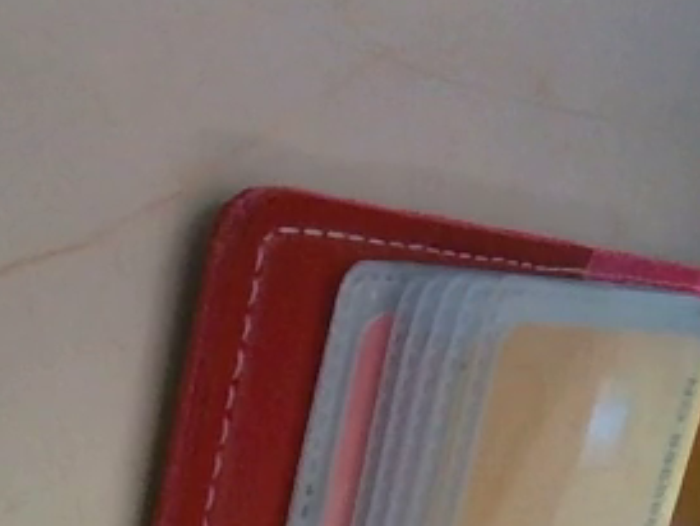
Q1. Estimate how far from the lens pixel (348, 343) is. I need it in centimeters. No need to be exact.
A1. Close to 9 cm.

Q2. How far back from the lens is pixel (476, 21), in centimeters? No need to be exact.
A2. Close to 11 cm.

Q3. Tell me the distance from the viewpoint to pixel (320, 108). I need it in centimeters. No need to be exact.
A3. Close to 9 cm.

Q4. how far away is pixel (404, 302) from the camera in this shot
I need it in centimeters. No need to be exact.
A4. Close to 9 cm.

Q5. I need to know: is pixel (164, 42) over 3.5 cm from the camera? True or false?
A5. True.

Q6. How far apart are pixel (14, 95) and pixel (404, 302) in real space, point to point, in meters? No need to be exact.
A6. It's about 0.04 m.

